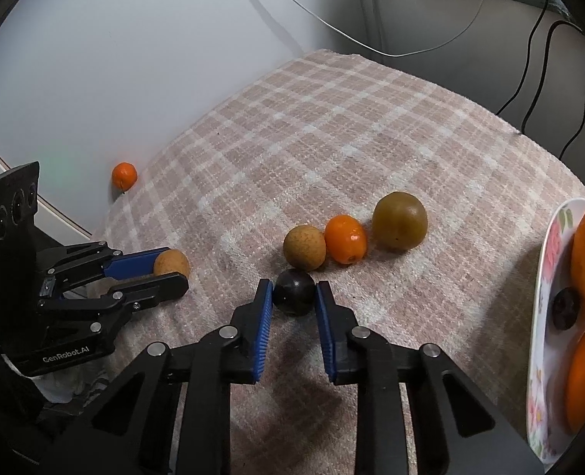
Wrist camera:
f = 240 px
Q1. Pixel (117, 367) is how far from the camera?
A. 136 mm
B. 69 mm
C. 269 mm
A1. A. 136 mm

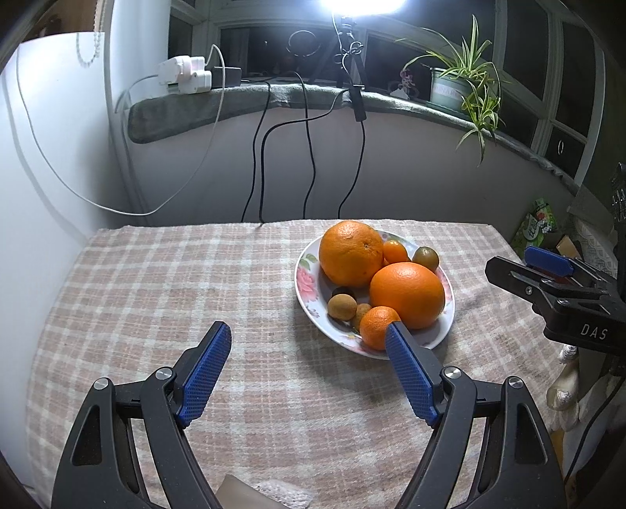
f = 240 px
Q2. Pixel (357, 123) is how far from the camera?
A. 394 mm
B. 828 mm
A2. A. 394 mm

